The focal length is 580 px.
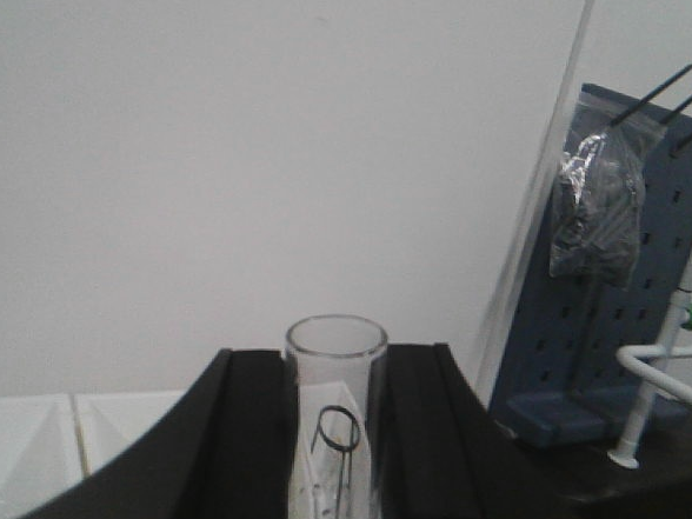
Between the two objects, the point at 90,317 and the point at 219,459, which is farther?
the point at 90,317

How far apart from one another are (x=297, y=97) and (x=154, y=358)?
334 millimetres

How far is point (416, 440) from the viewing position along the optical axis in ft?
0.276

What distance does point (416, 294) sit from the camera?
2.688ft

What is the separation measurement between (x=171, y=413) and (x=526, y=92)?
80.2cm

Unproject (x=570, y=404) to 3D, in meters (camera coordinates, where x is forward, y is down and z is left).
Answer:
(0.969, 0.235, -0.363)

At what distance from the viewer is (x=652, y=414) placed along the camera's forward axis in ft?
3.392

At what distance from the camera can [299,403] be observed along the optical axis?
10.5 cm

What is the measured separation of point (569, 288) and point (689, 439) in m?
0.386

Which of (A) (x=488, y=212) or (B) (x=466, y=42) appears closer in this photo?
(B) (x=466, y=42)

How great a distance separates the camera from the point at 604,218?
0.839 meters

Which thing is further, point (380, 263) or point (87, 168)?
point (380, 263)

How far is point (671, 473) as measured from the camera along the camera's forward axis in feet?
3.035

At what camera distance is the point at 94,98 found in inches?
21.41

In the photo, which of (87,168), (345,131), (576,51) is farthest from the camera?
(576,51)

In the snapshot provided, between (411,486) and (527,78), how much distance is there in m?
0.805

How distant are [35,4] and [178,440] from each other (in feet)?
1.786

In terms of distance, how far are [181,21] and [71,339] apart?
34.1 cm

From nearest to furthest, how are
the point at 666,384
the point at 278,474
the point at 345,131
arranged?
the point at 278,474
the point at 345,131
the point at 666,384

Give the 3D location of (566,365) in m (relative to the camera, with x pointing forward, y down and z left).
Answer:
(0.997, 0.177, -0.369)

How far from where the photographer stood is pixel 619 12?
0.823m

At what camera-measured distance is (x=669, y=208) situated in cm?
99.4

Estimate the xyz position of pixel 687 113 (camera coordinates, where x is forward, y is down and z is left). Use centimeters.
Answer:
(95.1, -23.6, -55.0)
